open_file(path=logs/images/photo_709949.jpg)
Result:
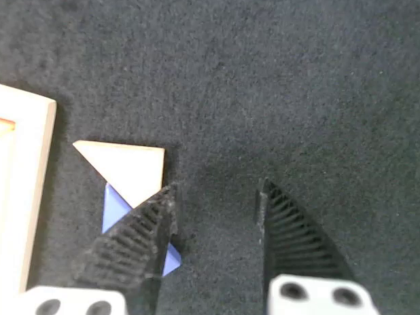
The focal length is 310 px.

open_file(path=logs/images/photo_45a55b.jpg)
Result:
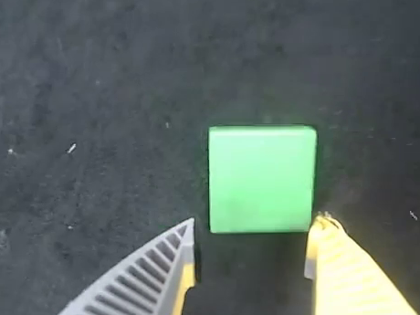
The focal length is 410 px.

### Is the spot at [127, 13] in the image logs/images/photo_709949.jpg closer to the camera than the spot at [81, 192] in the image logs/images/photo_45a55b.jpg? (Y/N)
Y

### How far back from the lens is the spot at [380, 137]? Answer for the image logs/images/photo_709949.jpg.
13.4cm

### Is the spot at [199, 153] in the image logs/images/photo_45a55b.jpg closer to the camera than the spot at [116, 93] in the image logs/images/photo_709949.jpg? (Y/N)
N

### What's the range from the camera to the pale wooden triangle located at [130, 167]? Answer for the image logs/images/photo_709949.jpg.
12.5cm

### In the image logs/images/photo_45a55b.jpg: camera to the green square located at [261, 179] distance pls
13.3cm

